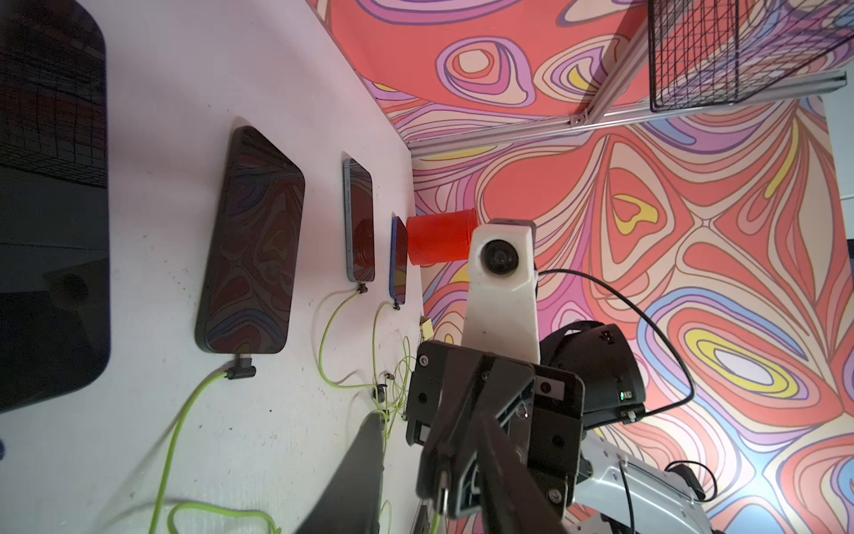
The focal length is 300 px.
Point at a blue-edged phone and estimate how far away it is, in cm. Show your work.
Pixel: (398, 228)
Edge pixels: (397, 306), (400, 218)
Apparent size = sqrt((400 - 397)^2 + (306 - 218)^2) = 88 px
Actual size: about 15.9 cm
Depth = focal length * actual size / apparent size = 300 * 15.9 / 88 = 54.2 cm
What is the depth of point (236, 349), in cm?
19.1
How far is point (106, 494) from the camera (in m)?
0.127
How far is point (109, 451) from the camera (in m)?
0.129
